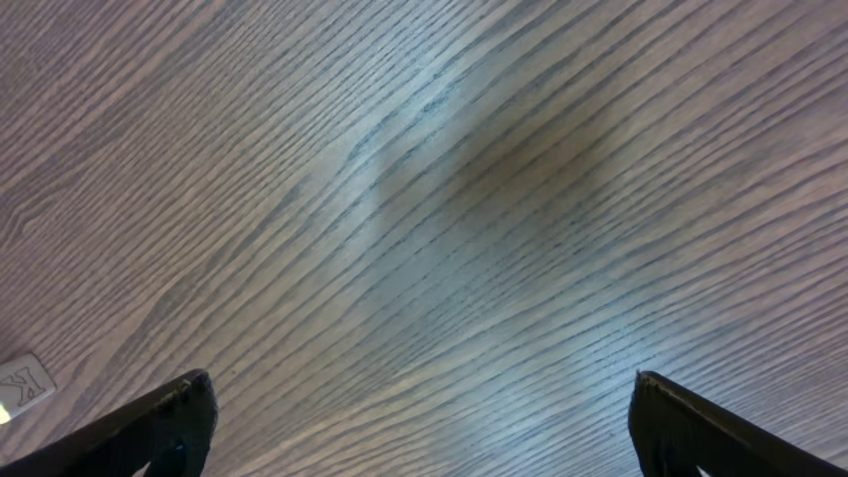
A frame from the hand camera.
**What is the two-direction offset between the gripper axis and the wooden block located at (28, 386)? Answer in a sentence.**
In gripper coordinates, pointing the fingers straight at the wooden block located at (28, 386) calls for a shift of 251 mm to the left and 129 mm down.

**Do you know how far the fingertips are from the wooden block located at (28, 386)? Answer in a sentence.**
From the end effector fingertips to the wooden block located at (28, 386) it is 313 mm.

